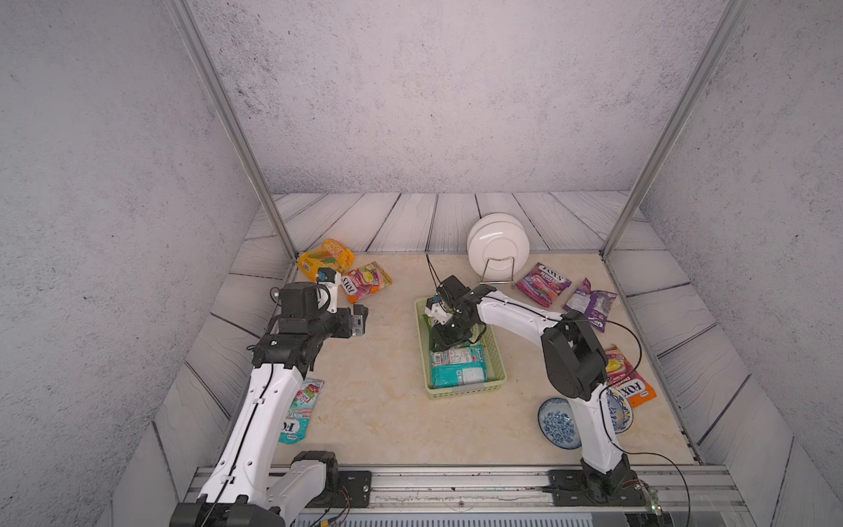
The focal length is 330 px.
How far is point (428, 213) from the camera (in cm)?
113.5
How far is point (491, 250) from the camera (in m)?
1.04
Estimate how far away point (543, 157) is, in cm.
98.4
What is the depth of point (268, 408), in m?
0.46
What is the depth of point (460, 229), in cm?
118.7
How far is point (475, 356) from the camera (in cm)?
93.1
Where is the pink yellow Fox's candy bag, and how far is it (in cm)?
(357, 283), 112.1 cm
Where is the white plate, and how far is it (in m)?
(498, 243), 1.040 m
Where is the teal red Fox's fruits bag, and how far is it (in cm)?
(297, 422), 82.6 cm
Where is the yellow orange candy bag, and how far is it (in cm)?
(333, 255), 117.4 cm
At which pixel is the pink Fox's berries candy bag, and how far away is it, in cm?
(542, 285), 111.0 cm
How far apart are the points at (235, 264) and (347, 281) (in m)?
0.34
